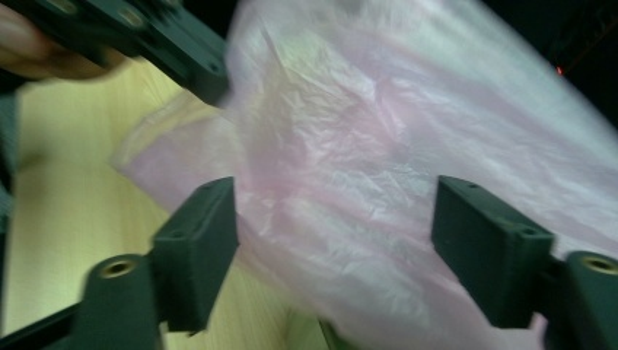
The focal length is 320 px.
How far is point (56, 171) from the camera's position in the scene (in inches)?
12.28

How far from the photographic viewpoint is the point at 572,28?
1472mm

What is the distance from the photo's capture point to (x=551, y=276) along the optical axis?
6.3cm

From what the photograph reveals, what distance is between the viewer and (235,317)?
0.272 metres

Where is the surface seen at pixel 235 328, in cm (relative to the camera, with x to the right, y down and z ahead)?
(-6.1, 12.9, 26.6)

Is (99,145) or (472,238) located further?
(99,145)

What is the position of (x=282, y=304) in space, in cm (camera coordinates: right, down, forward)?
(-2.3, 11.7, 28.8)

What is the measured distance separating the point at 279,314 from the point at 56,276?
7.38 inches

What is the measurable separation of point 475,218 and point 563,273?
2.1 cm

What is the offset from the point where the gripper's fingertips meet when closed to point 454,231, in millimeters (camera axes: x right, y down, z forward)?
(32, 7, -25)

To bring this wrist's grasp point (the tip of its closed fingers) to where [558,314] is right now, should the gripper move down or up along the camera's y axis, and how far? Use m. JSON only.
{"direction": "down", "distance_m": 0.018}

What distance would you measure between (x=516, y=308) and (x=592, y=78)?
1969mm

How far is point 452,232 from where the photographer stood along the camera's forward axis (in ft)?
0.292

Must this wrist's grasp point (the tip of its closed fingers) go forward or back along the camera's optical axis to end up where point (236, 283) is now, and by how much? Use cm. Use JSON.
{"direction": "forward", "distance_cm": 17.7}

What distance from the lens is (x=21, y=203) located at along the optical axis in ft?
0.939

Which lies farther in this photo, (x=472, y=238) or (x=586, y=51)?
(x=586, y=51)

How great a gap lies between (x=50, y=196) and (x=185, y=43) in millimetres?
261

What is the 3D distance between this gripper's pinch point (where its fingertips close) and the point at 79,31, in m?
0.122

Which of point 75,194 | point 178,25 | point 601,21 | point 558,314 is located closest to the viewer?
point 558,314

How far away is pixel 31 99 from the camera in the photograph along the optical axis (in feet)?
1.161

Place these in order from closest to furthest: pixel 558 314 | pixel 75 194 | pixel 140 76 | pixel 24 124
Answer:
pixel 558 314 → pixel 75 194 → pixel 24 124 → pixel 140 76

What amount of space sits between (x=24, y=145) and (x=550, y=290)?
0.428m

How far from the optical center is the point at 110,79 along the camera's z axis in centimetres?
40.1

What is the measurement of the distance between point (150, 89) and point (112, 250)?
0.220 m

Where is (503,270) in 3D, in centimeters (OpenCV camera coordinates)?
(4.1, 2.0, 6.6)

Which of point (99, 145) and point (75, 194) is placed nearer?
point (75, 194)

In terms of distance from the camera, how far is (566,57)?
1.601 meters
